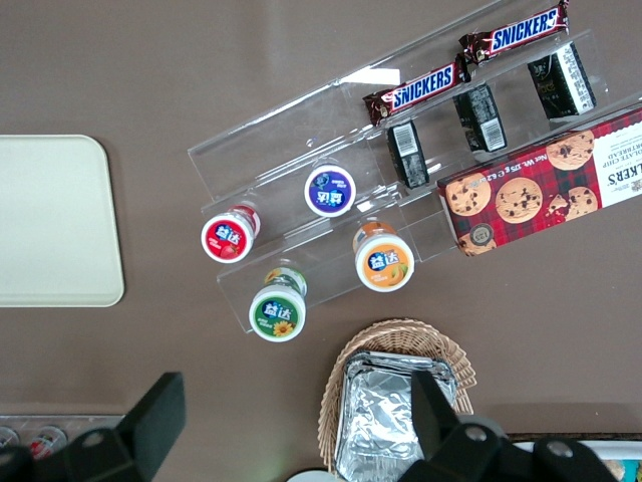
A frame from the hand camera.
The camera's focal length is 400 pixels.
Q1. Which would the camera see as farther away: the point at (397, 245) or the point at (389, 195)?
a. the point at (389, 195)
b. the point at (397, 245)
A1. a.

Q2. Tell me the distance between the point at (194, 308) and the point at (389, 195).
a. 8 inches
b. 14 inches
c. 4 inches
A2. b.

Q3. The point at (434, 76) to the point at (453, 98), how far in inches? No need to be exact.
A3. 2 inches

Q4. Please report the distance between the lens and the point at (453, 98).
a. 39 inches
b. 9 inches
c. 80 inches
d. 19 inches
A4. d.

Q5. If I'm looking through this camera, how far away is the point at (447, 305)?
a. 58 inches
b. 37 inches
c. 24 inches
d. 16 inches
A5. c.

